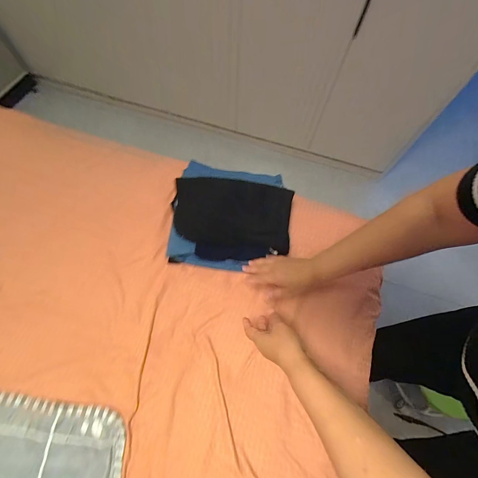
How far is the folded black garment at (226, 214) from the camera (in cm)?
64.7
